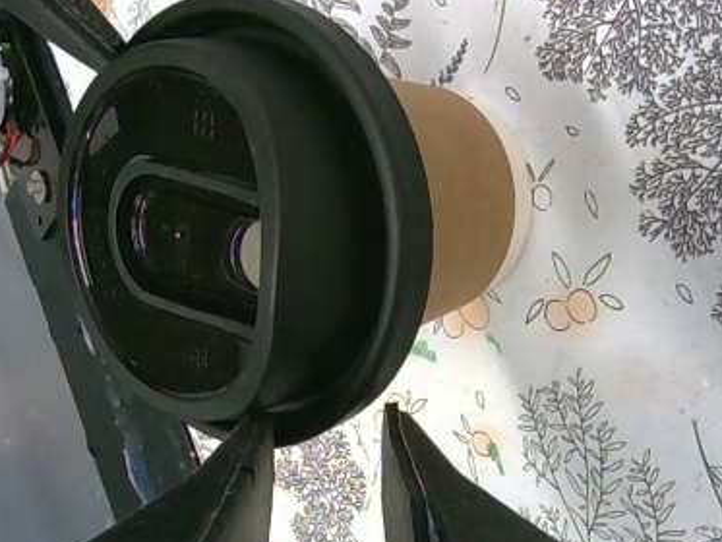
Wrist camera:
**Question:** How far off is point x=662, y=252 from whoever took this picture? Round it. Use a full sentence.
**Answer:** The depth of point x=662, y=252 is 0.19 m.

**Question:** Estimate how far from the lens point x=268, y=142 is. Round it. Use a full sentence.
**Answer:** Measured from the camera, point x=268, y=142 is 0.12 m away.

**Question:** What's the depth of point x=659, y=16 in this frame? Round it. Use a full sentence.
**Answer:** The distance between the camera and point x=659, y=16 comes out to 0.18 m.

